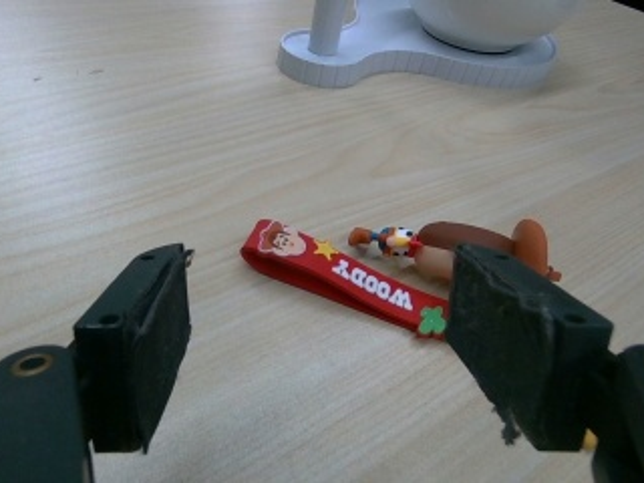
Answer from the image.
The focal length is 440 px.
Query: How far back from the lens is the red key strap at <341, 276>?
Result: 16.1cm.
Query: what is distance of point <320, 236> to the camera
Result: 18.8cm.
Query: Need the camera-distance difference: point <427, 196> minus point <484, 304>.
Result: 13.3cm.
Query: please estimate depth for point <403, 296>
Result: 16.6cm.
